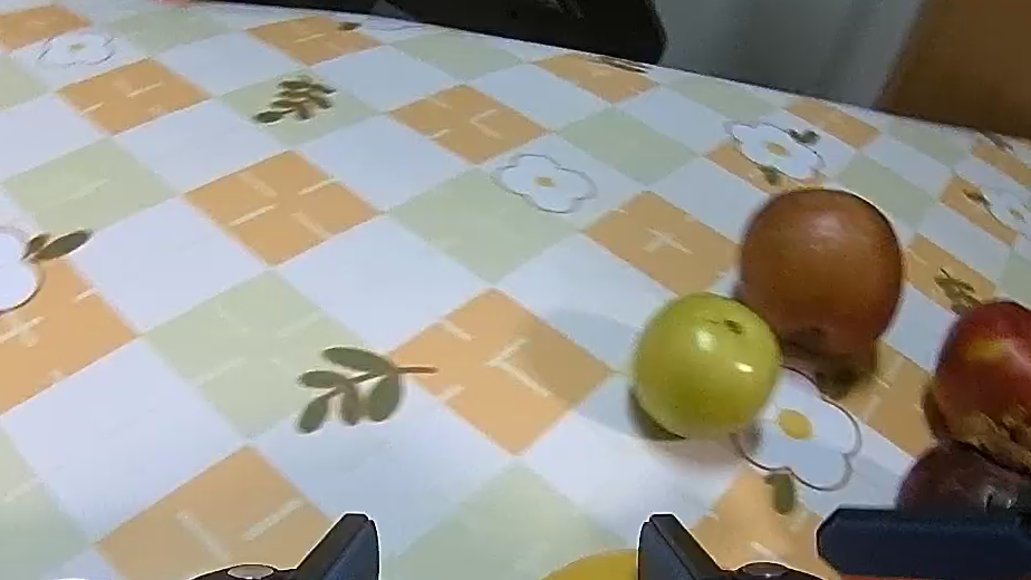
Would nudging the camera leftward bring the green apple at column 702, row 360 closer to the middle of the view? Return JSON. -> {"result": "no"}
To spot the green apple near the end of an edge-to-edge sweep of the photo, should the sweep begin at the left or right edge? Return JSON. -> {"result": "left"}
